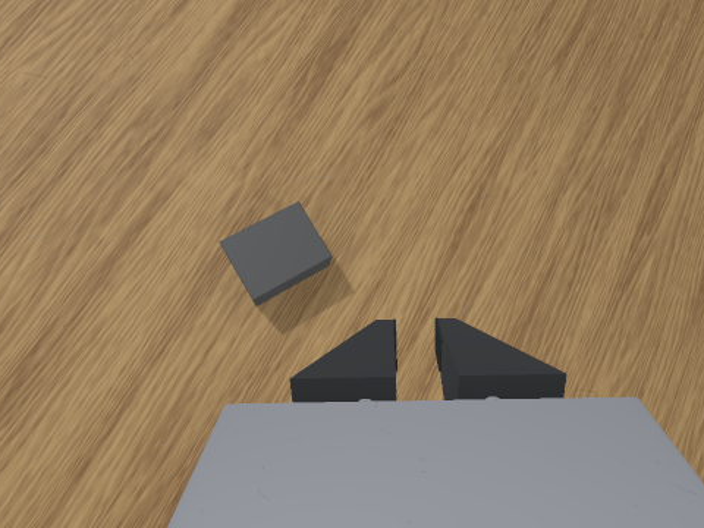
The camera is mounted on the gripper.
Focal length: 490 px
farther object (the point at (113, 15) | the block @ (276, 253)) ... the point at (113, 15)
the point at (685, 30) camera distance ... 37.1 cm
the point at (66, 134) camera distance ... 29.5 cm
camera range to the point at (53, 396) ... 26.4 cm
the point at (175, 348) depth value ... 27.6 cm
